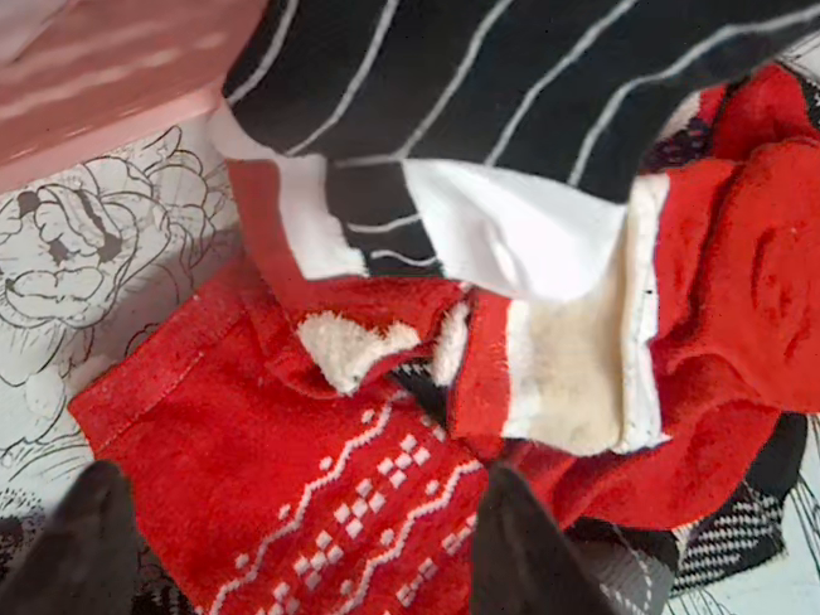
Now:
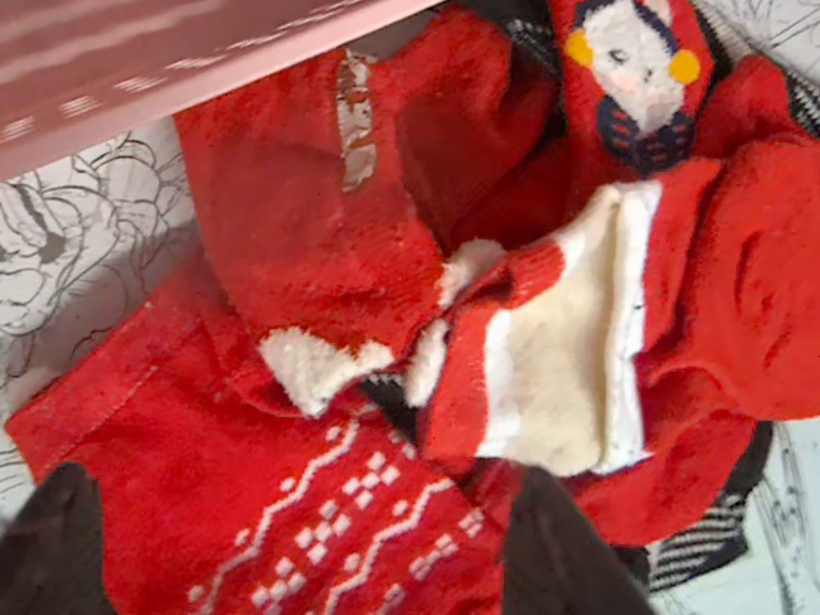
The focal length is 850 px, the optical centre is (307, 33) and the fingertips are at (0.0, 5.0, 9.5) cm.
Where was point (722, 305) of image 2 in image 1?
[738, 296]
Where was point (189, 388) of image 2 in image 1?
[234, 373]
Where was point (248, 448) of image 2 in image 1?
[289, 428]
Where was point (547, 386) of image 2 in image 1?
[566, 367]
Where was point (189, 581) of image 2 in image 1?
[236, 550]
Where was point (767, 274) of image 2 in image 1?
[784, 268]
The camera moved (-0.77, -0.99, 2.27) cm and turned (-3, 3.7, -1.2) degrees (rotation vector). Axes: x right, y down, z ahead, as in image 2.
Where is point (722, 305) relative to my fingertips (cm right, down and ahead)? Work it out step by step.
Match in image 1: (738, 296)
Lens distortion: small
With the camera's turn undone = (738, 296) rotated by (3, -3.7, 1.2) degrees = (661, 249)
Disparity in x = 661 - 722 = -61 px
Pixels from centre = 661 - 307 = 354 px
Depth = (focal length * move right - pixels from centre * move ahead) / disparity = (850 * (-0.77) - 354 * 2.27) / (-61) = (-654.5 - 803.58) / (-61) = -1458.08 / (-61) = 23.9 cm
Right of the camera ≈ 11.7 cm
Down from the camera ≈ 7.2 cm
From the fingertips = (right, down, depth) - fingertips = (11.7, 7.2, 23.9) - (0.0, 5.0, 9.5) = (11.7, 2.2, 14.4) cm
Between the fingers? no
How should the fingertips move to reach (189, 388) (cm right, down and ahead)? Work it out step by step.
Match in image 1: (234, 373)
Lens distortion: small
With the camera's turn undone = (234, 373) rotated by (3, -3.7, 1.2) degrees = (174, 323)
Disparity in y = 323 - 388 = -65 px
Pixels from centre = 323 - 33 = 290 px
Depth = (focal length * move down - pixels from centre * move ahead) / disparity = (850 * (-0.99) - 290 * 2.27) / (-65) = (-841.5 - 658.3) / (-65) = -1499.8 / (-65) = 23.1 cm
Right of the camera ≈ -3.2 cm
Down from the camera ≈ 9.1 cm
From the fingertips = (right, down, depth) - fingertips = (-3.2, 9.1, 23.1) - (0.0, 5.0, 9.5) = (-3.2, 4.1, 13.6) cm
Between the fingers? no
